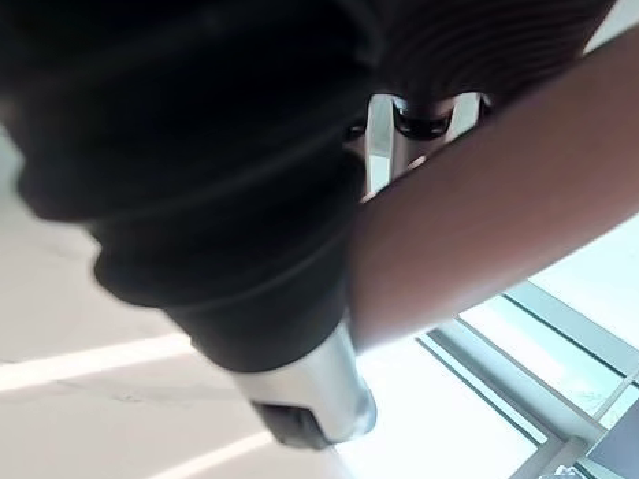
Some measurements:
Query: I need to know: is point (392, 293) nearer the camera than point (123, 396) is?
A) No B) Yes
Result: B
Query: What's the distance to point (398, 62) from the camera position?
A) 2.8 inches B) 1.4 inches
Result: A
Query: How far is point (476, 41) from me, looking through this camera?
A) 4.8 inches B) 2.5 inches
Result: B
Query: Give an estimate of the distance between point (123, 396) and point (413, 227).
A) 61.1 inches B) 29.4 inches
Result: B
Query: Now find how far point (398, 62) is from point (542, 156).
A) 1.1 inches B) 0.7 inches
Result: A
